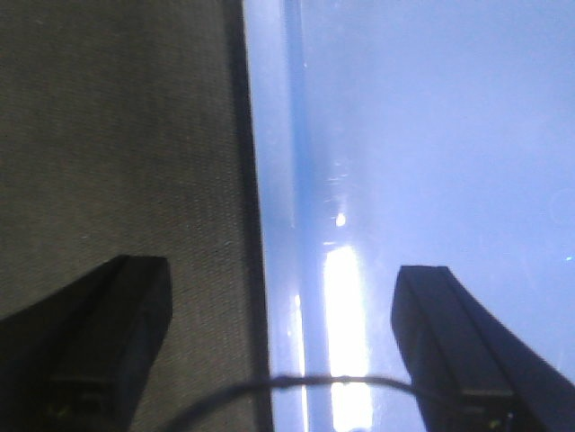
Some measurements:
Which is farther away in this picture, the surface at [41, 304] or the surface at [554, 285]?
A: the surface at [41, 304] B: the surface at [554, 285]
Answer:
B
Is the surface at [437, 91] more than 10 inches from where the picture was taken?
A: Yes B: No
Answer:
B
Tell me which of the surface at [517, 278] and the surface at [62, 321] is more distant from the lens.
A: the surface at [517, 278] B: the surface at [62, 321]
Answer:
A
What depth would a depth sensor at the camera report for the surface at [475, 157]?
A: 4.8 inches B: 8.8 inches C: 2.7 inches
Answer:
B
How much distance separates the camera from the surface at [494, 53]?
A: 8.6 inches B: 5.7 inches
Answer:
A
